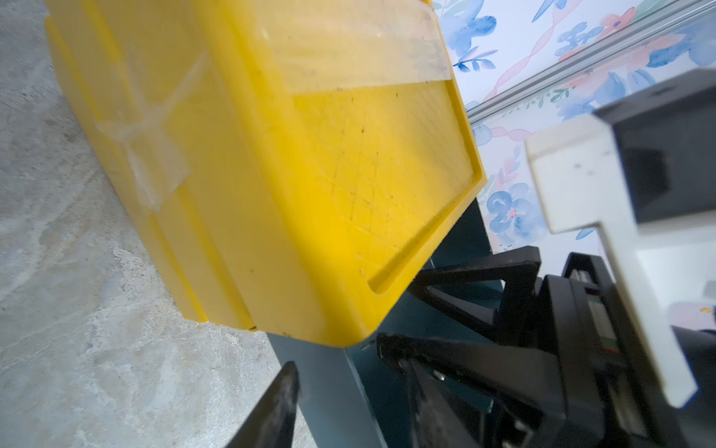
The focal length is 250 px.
**Find how much the pulled-out yellow drawer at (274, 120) is above or below the end effector axis, per the wrist camera. (Unit: millimeters) Roughly is fine.**
up: 82 mm

**Is the gripper to the left of the pulled-out yellow drawer in the image? Yes or no?**
no

